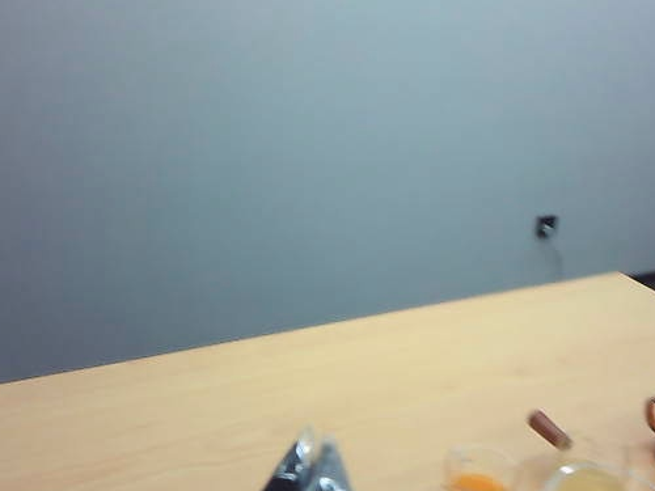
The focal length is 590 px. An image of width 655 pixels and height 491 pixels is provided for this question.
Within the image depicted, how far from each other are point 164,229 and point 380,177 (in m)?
0.706

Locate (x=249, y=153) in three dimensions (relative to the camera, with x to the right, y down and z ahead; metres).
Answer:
(-0.231, -0.273, 1.777)

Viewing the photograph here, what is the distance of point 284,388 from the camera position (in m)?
0.703

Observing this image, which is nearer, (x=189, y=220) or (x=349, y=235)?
(x=189, y=220)

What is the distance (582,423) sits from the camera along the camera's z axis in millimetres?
635

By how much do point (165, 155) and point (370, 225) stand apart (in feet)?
2.340

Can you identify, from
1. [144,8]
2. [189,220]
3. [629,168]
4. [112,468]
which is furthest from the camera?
[629,168]

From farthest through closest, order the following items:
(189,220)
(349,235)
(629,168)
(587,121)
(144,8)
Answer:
(629,168)
(587,121)
(349,235)
(189,220)
(144,8)

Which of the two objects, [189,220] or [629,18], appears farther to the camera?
[629,18]

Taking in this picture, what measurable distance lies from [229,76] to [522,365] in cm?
123.4

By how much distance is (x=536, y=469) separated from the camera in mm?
574

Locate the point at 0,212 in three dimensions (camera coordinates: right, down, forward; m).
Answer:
(-0.856, -0.087, 1.632)

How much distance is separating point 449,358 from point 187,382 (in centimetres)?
32.2

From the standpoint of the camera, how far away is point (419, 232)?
2.138 metres

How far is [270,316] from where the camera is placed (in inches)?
80.07

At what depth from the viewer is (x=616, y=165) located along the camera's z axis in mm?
2333

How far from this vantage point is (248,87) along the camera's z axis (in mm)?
1700

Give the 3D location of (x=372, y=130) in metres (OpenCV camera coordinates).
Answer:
(0.146, -0.372, 1.901)

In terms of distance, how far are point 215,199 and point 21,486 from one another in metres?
1.282

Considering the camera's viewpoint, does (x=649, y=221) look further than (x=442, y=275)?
Yes

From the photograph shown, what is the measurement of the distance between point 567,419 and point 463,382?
0.122m

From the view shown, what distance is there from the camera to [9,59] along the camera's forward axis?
1.486 metres

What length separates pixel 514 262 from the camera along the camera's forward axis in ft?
7.740
